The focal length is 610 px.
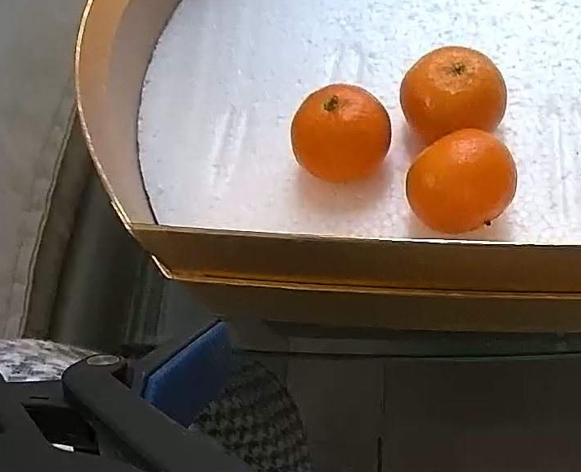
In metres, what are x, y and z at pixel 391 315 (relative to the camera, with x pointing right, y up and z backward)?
(0.040, -0.032, -0.242)

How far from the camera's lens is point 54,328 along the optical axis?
0.346m

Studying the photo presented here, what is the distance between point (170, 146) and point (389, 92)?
0.118m

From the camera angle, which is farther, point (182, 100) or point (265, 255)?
point (182, 100)

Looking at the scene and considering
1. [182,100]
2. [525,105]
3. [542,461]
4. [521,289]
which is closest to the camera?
[521,289]

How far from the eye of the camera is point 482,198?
0.231m

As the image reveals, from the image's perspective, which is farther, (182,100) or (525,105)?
(182,100)

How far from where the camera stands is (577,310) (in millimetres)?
214

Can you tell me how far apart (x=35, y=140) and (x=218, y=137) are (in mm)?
134

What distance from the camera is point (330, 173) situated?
267 millimetres

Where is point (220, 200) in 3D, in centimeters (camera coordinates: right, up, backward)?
(-3.4, 1.7, -29.6)

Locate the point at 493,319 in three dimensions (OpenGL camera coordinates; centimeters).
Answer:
(8.0, -3.5, -23.2)

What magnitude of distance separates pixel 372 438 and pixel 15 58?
545mm

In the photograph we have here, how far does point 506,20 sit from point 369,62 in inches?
3.17

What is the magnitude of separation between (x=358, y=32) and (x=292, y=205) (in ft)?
0.364

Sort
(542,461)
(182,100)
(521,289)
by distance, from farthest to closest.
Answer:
1. (542,461)
2. (182,100)
3. (521,289)

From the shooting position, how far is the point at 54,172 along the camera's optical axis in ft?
1.161

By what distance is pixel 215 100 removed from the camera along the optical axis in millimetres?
323

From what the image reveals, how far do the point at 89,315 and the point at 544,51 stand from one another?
308 mm

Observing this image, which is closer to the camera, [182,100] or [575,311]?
[575,311]

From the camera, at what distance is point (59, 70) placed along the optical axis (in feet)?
1.223

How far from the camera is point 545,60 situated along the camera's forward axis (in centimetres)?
28.7

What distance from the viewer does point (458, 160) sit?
231 millimetres
